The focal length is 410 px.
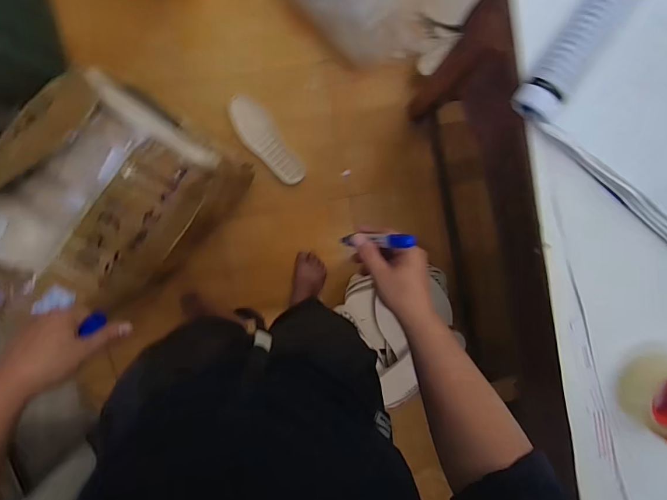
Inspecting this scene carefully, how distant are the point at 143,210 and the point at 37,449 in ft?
3.13

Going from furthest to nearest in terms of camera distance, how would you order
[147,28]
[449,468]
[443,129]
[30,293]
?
[147,28], [443,129], [30,293], [449,468]

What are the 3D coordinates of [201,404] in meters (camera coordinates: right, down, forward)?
(-0.157, 0.187, 0.515)

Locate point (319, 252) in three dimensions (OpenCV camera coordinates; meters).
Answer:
(-0.037, 0.008, 1.244)

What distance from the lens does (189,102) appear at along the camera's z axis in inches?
49.62

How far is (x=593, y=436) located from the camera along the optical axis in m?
0.57

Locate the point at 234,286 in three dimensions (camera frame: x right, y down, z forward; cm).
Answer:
(-28.3, 10.7, 123.1)

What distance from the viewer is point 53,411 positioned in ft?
4.37

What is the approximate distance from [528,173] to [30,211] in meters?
0.85

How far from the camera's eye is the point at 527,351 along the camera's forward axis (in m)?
0.68

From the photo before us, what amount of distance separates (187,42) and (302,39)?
330 mm

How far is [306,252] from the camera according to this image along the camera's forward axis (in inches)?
48.88

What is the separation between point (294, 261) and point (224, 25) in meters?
0.68

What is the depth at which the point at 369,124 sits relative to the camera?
3.883 ft

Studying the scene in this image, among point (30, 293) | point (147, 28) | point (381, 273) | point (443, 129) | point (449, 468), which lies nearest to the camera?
point (449, 468)

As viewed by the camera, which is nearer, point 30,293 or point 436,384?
point 436,384

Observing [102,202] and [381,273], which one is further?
[102,202]

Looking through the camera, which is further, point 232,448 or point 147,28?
point 147,28

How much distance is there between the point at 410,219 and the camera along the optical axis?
1213 mm

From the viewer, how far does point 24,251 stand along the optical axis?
79.8 cm

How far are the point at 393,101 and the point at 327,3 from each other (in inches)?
11.60

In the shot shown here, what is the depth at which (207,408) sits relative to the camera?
0.52 meters

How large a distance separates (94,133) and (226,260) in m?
0.52
